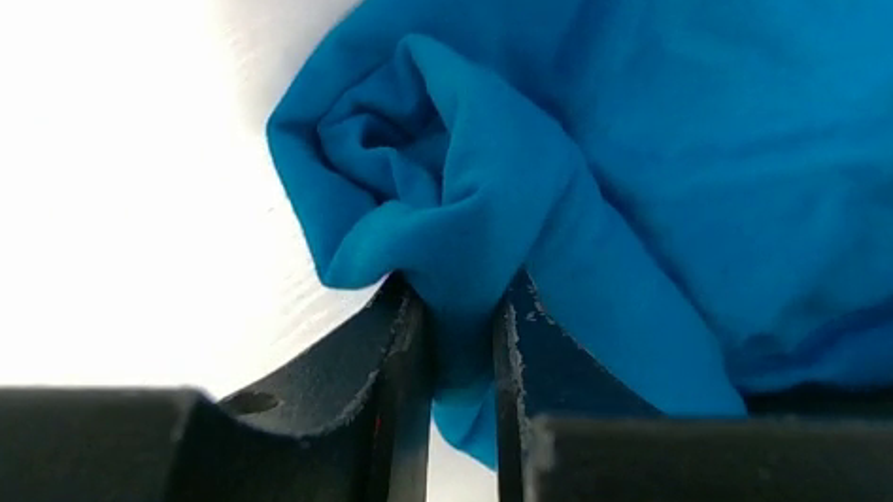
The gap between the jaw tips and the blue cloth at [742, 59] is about 78mm.
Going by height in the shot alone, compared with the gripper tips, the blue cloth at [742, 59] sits higher.
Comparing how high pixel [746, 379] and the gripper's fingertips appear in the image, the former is lower.
